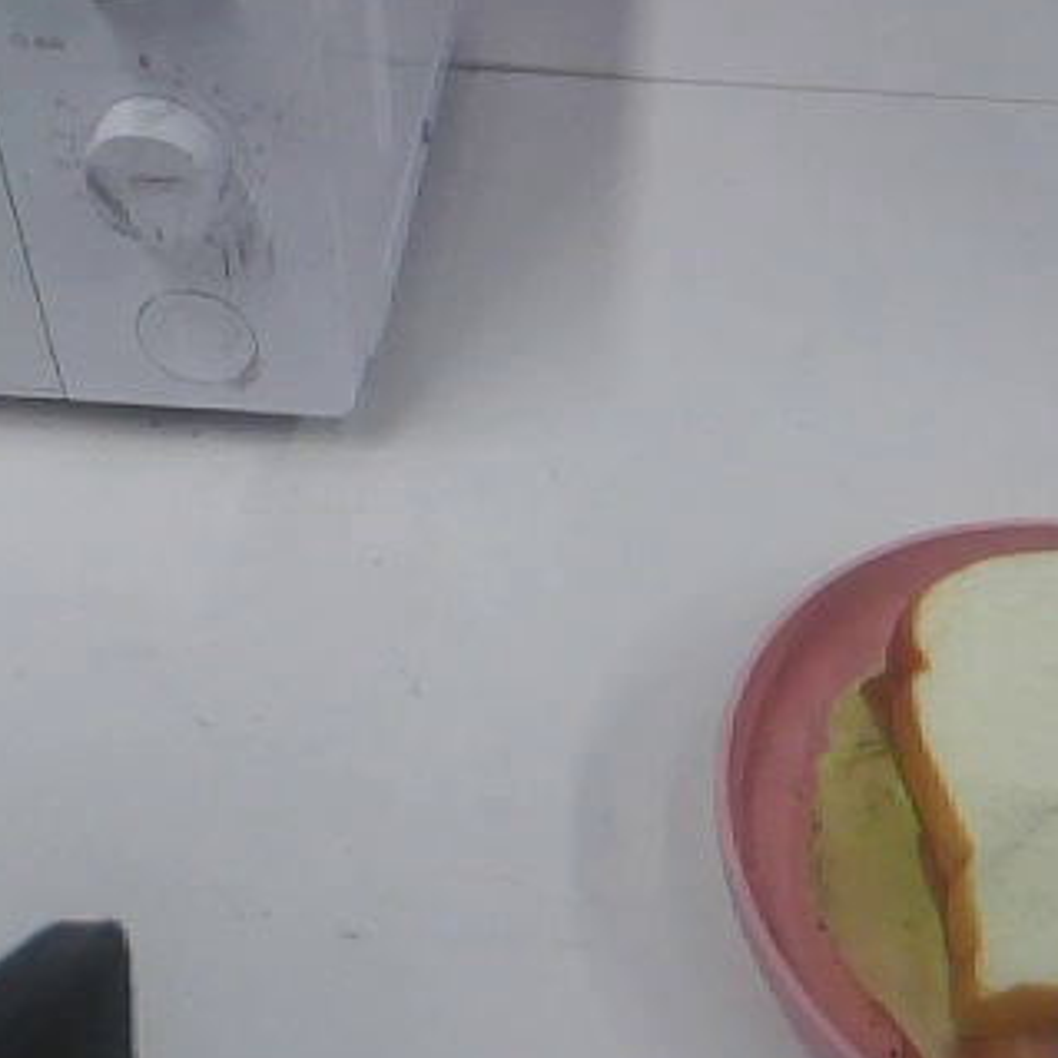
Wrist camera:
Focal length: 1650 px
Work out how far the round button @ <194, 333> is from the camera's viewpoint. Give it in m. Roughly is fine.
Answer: around 0.51 m
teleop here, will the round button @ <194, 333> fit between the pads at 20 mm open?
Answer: no
